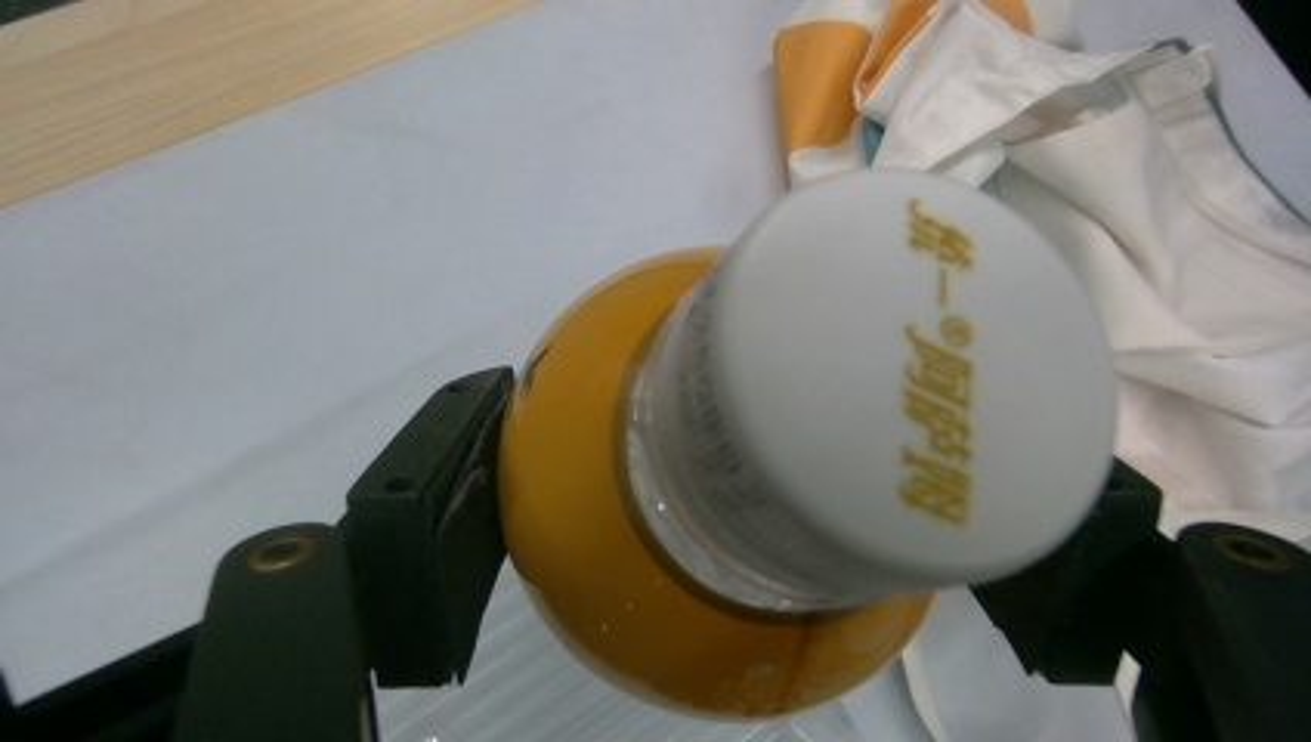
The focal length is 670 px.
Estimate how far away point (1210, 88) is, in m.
0.323
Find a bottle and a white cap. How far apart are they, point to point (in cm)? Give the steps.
Bottle: at (808, 431), depth ≈ 4.6 cm
White cap: at (879, 369), depth ≈ 4.7 cm
Offset in the image plane ≈ 0.7 cm
Depth offset = 4.7 - 4.6 = 0.1 cm
Straight-line distance = √(offset in the image plane² + depth offset²) = √(0.7² + 0.1²) = 0.7 cm
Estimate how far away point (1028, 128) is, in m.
0.309
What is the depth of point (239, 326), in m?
0.280
